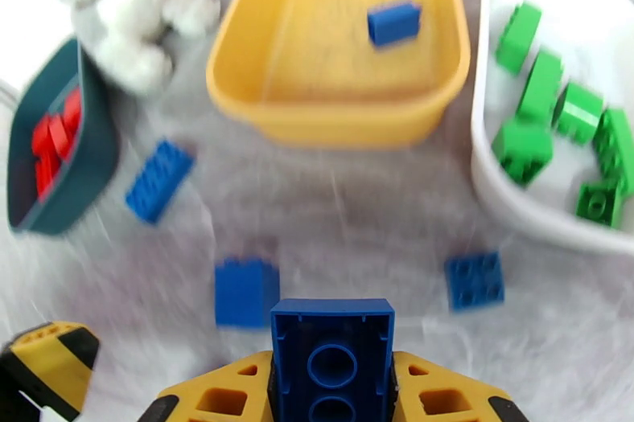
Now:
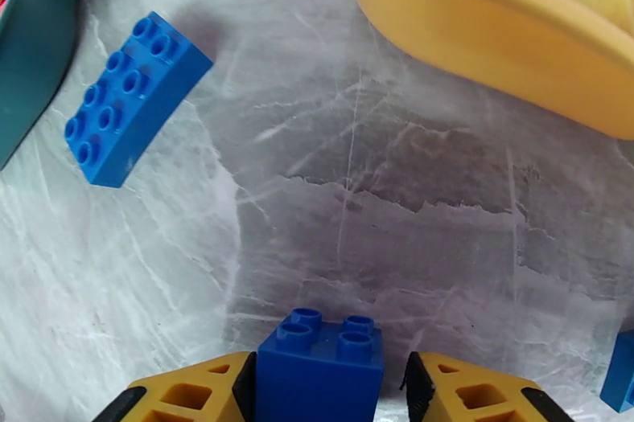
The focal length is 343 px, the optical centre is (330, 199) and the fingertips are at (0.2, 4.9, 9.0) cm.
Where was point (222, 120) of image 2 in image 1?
[203, 186]
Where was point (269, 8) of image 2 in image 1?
[219, 130]
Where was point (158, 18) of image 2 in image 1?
[167, 141]
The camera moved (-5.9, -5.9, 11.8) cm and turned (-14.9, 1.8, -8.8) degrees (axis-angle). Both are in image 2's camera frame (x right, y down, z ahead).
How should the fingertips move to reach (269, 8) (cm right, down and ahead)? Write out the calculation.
Same point in image 1: (219, 130)
Lens distortion: too large to triangulate
Estimated depth ≈ 11.5 cm
Right of the camera ≈ -2.3 cm
Down from the camera ≈ -7.4 cm
Offset = (right, down, depth) − fingertips = (-2.3, -7.4, 11.5) − (0.2, 4.9, 9.0) = (-2.5, -12.3, 2.5) cm
Is that point where the fingertips would close? no
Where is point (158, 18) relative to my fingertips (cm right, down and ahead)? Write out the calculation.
Same point in image 1: (167, 141)
Lens distortion: small
Without the rotation = (167, 141) rotated by (14.9, -1.8, 8.8) degrees = (157, 12)
Parallax in y = 12 − 18 = -6 px, too small to triangulate
Estimated depth ≈ 10.1 cm
Right of the camera ≈ -6.5 cm
Down from the camera ≈ -6.8 cm
Offset = (right, down, depth) − fingertips = (-6.5, -6.8, 10.1) − (0.2, 4.9, 9.0) = (-6.7, -11.7, 1.1) cm
Is that point where the fingertips would close? no
